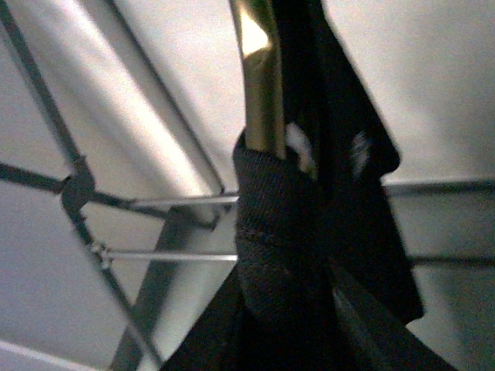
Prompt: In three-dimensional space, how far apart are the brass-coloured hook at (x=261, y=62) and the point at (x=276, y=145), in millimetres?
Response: 21 millimetres.

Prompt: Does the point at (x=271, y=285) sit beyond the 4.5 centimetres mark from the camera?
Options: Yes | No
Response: Yes

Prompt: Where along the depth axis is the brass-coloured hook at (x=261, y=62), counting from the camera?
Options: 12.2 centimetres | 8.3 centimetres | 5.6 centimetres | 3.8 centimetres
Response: 8.3 centimetres

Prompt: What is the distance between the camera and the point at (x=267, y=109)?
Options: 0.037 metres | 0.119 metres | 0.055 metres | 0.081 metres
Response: 0.081 metres

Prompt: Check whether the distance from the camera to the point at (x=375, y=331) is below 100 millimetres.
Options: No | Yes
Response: Yes

